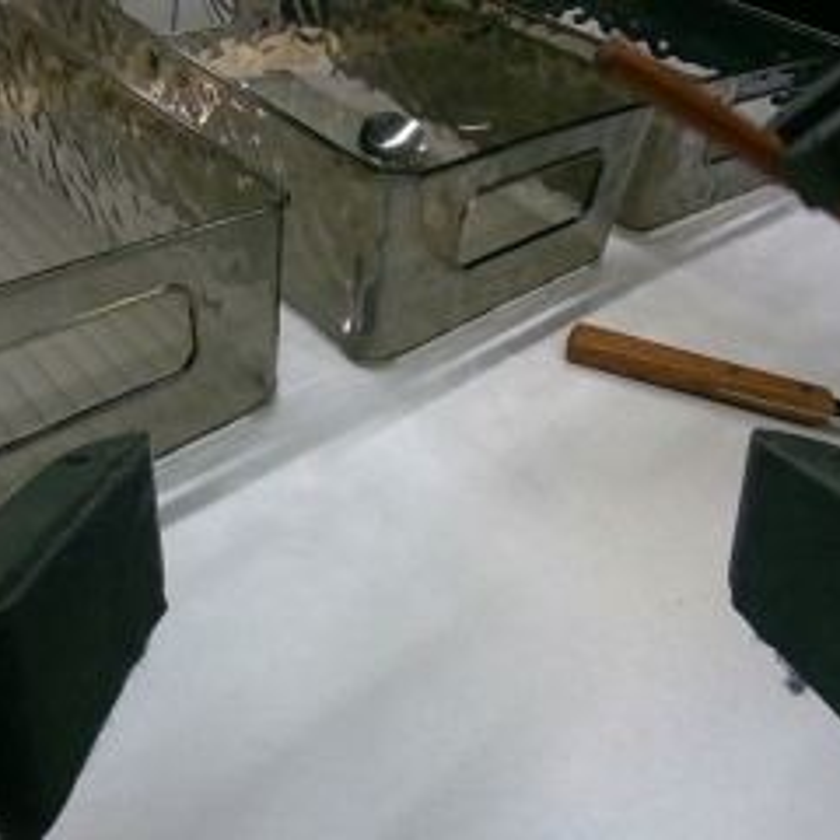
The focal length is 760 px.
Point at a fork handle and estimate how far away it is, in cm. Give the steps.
Pixel: (607, 351)
Edges: (568, 339), (835, 411)
Span in pixels = √((835 - 568)² + (411 - 339)²) = 277 px
True span ≈ 9.9 cm
Distance = focal length × true span / span in pixels = 760 × 9.9 / 277 = 27.2 cm
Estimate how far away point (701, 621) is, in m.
0.217
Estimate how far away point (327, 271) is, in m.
0.271
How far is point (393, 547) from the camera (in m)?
0.224
